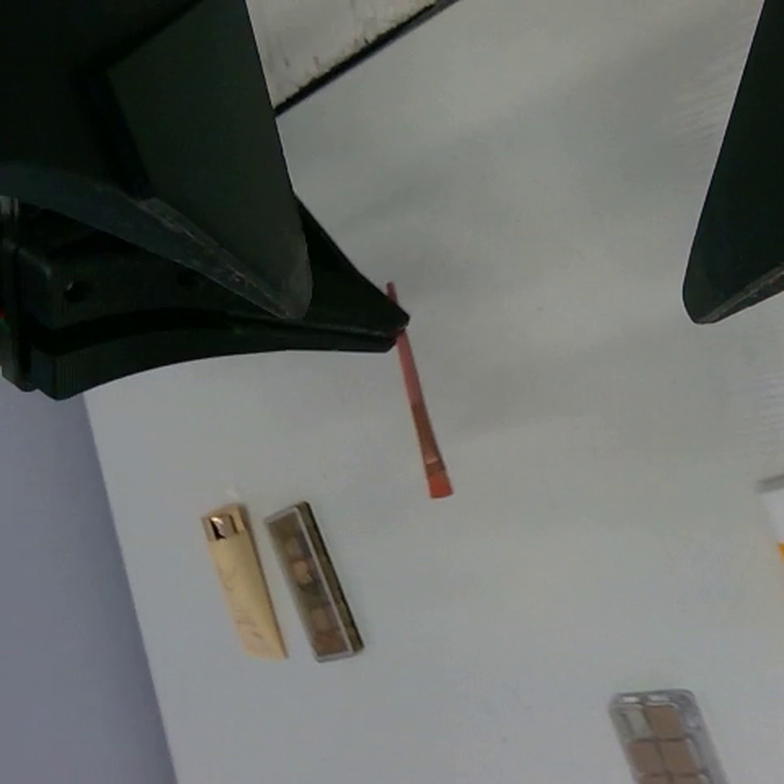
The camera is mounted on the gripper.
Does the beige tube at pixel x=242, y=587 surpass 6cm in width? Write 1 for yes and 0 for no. 0
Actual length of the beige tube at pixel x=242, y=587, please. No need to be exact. About 14cm
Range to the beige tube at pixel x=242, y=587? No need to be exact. About 55cm
